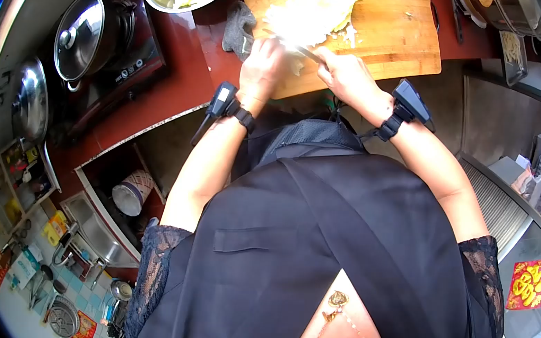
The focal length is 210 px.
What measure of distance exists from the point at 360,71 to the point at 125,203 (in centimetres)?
149.5

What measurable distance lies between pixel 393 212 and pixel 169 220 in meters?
0.29

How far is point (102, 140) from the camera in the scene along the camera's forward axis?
0.66 meters

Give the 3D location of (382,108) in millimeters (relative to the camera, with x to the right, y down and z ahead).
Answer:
(172, -93, 288)

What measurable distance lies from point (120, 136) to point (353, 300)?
0.85m

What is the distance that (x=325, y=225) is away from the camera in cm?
18.5

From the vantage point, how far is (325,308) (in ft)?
0.44

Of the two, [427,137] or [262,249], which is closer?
[262,249]

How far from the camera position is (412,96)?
0.25 m

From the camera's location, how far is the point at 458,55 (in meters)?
0.41

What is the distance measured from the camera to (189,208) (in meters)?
0.29

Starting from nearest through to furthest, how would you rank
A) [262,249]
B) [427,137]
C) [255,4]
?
[262,249] < [427,137] < [255,4]

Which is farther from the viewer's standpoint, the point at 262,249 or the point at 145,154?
the point at 145,154

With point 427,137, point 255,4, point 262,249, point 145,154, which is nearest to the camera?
point 262,249

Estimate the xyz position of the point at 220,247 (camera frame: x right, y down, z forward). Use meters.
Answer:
(-0.047, 0.072, 0.182)

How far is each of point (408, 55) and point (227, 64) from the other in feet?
1.55

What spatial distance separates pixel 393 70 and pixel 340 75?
256 millimetres

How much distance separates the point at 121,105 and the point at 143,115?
0.365ft

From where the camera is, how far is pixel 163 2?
349 mm

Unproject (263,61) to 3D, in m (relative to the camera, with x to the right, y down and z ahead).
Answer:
(-0.015, -0.199, 0.360)

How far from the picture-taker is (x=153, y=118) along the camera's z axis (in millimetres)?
630

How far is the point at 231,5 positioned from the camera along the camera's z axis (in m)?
0.37
